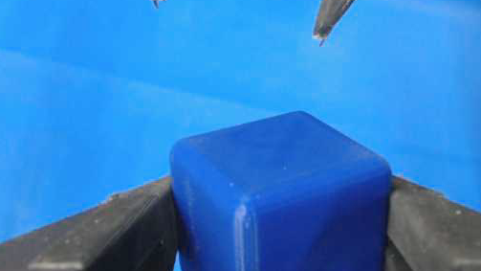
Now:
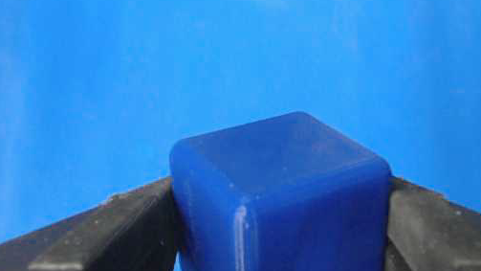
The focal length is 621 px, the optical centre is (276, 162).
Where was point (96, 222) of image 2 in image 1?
on the gripper
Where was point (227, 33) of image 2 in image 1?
hidden
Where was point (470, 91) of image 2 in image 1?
hidden
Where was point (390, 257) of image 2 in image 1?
on the gripper
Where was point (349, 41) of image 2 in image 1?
hidden
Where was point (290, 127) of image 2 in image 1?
moved
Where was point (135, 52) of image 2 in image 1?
hidden
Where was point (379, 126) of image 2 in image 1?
out of view
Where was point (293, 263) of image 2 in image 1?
moved
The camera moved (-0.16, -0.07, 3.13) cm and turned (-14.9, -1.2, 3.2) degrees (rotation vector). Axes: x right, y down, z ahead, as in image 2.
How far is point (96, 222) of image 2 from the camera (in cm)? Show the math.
Same point in image 1: it moves with the camera, so can't triangulate
Estimated depth ≈ 11.2 cm
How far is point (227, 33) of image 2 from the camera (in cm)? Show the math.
Same point in image 1: hidden, so can't triangulate
Estimated depth ≈ 44.3 cm
